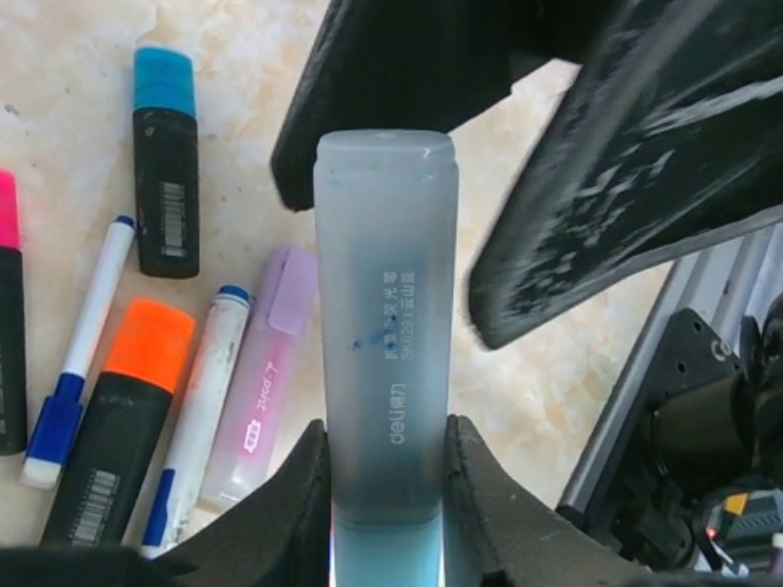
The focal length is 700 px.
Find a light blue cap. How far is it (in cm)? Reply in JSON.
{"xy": [385, 554], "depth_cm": 14.1}
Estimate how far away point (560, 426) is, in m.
0.374
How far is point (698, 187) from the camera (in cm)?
11.3
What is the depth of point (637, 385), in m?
0.409
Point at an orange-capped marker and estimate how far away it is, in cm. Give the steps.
Position in the image: (139, 380)
Opposite edges: (84, 417), (156, 444)
Span in pixels = sqrt((156 - 84)^2 + (444 - 417)^2) = 77 px
True span ≈ 2.6 cm
Distance = focal length * true span / span in pixels = 700 * 2.6 / 77 = 23.6 cm
